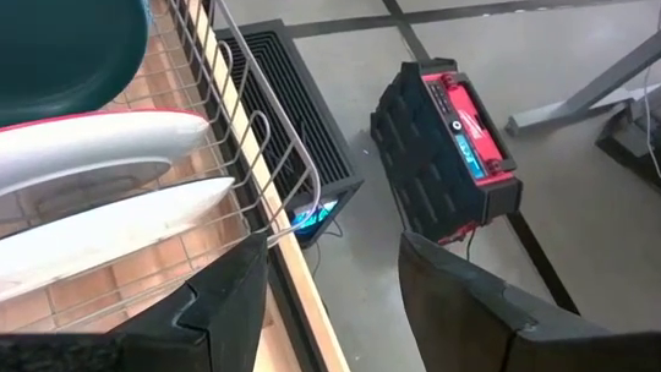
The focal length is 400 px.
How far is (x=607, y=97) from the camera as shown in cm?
178.8

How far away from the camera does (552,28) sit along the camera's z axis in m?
2.073

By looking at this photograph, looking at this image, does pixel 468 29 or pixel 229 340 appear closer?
pixel 229 340

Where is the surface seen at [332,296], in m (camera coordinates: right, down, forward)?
(0.003, 0.341, 1.239)

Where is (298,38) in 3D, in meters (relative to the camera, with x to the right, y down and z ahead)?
(-0.136, -0.607, 1.629)

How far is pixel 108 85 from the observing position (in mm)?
330

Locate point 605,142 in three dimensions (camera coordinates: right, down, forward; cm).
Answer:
(118.7, -18.9, 177.9)

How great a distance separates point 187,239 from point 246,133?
0.120 m

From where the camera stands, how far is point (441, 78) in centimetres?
119.0

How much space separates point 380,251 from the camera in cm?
133.6

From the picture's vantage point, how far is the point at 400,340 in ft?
4.065

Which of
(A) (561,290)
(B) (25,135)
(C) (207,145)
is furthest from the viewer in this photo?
(A) (561,290)

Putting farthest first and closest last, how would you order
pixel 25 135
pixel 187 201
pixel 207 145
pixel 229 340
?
1. pixel 207 145
2. pixel 187 201
3. pixel 25 135
4. pixel 229 340

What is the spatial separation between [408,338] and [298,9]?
1.367 m

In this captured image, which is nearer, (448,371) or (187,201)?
(448,371)

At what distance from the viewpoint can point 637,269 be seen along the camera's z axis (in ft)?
5.152

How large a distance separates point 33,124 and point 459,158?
103.7cm

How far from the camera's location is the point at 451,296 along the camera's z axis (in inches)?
3.07

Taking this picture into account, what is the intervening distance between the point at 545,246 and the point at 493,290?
1.637 meters

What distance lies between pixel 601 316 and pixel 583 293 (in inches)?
3.69

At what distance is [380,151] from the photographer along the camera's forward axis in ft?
4.823

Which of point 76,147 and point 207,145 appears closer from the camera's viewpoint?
point 76,147

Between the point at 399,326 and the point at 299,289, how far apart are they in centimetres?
97.0
